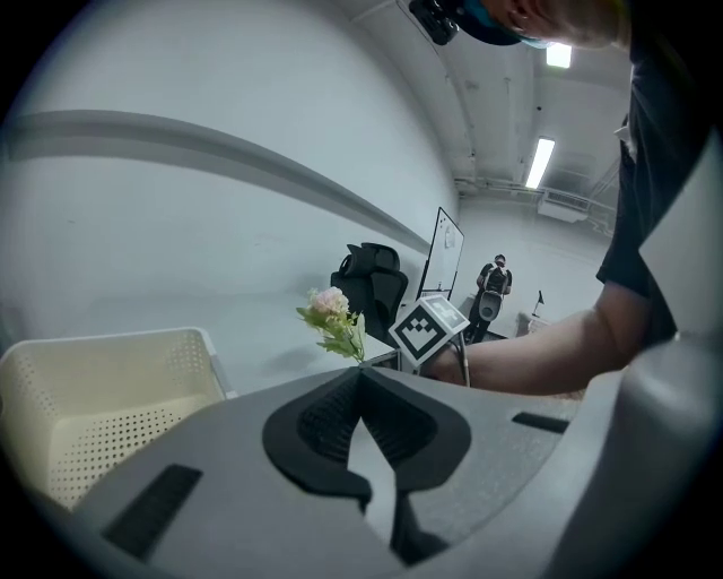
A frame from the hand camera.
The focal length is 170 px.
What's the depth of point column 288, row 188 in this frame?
I'd estimate 913 mm.
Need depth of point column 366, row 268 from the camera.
1000 mm.
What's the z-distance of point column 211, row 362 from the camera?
Looks like 168 mm.
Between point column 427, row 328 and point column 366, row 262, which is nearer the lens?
It's point column 427, row 328.
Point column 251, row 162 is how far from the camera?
Somewhere near 697 mm.
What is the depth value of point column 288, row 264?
Around 1056 mm.
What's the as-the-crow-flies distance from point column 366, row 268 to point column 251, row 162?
Close to 889 mm.
